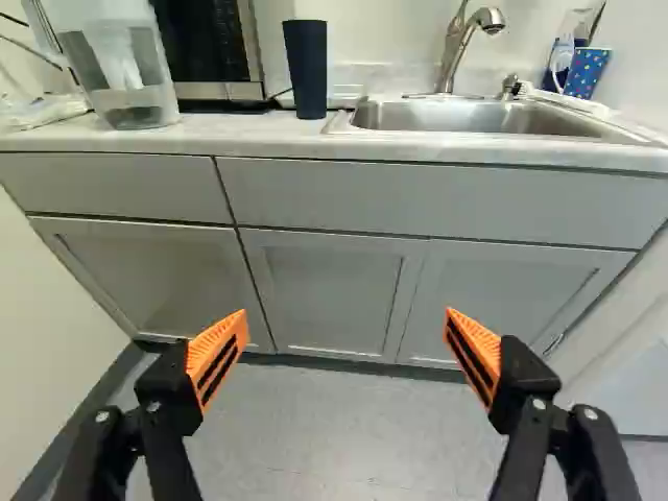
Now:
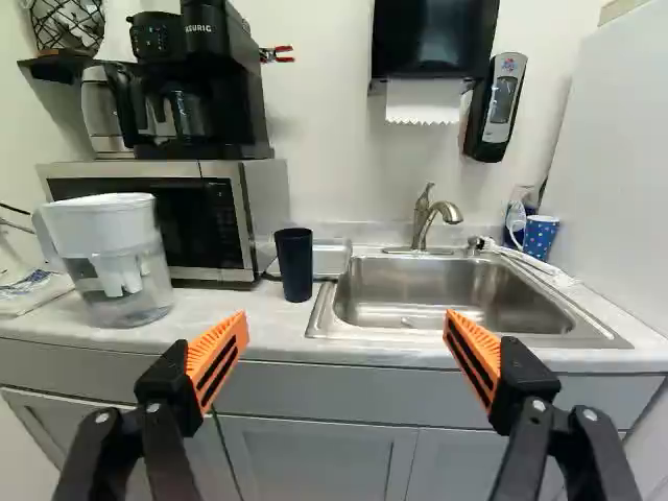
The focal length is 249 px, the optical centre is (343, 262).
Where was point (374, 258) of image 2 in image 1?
[393, 103]
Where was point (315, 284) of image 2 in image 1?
[329, 112]
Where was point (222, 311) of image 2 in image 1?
[232, 125]
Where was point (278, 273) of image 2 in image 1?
[287, 101]
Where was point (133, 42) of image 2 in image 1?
out of view
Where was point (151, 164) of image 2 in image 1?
out of view
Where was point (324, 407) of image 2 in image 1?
[340, 213]
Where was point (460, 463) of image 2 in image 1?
[465, 277]
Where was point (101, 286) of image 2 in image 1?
[102, 77]
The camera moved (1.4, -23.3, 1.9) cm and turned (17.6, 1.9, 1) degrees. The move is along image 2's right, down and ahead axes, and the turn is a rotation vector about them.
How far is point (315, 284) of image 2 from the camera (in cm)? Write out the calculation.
In image 1: (329, 112)
Lens distortion: small
Without the rotation = (329, 112) rotated by (-17.6, -1.9, -1) degrees = (321, 202)
Disparity in y = 202 - 284 = -82 px
Pixels from centre = 202 - 262 = -60 px
Depth = (focal length * move down - pixels from centre * move ahead) / disparity = (249 * (-23.3) - (-60) * 1.9) / (-82) = (-5801.7 - (-114)) / (-82) = -5687.7 / (-82) = 69.4 cm
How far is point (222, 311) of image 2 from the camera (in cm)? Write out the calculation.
In image 1: (232, 125)
Lens distortion: small
Without the rotation = (232, 125) rotated by (-17.6, -1.9, -1) degrees = (233, 213)
Disparity in y = 213 - 311 = -98 px
Pixels from centre = 213 - 262 = -49 px
Depth = (focal length * move down - pixels from centre * move ahead) / disparity = (249 * (-23.3) - (-49) * 1.9) / (-98) = (-5801.7 - (-93.1)) / (-98) = -5708.6 / (-98) = 58.3 cm
